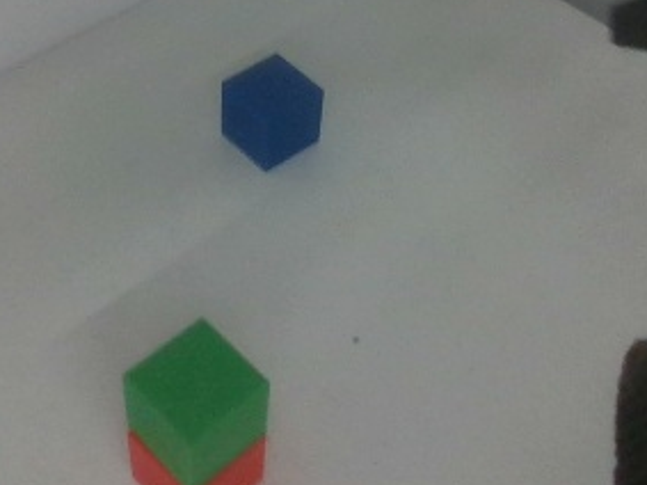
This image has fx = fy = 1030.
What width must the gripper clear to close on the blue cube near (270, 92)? 8 centimetres, roughly.
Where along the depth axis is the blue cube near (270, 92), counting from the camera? Looks like 71 centimetres.
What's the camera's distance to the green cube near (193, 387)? Around 48 centimetres.
